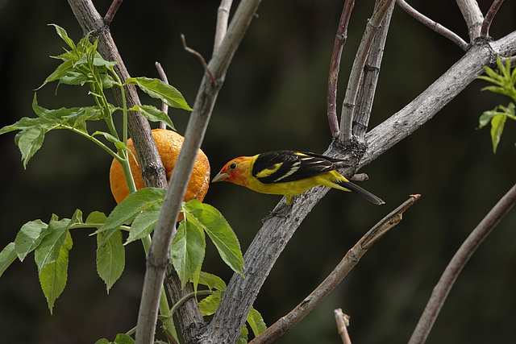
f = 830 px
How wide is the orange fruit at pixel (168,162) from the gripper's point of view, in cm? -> 8.1 cm.
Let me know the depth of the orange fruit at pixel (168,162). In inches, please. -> 27.2 in.
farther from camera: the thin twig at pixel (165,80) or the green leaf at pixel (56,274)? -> The thin twig.
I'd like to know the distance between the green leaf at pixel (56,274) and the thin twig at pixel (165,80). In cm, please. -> 19.9 cm.
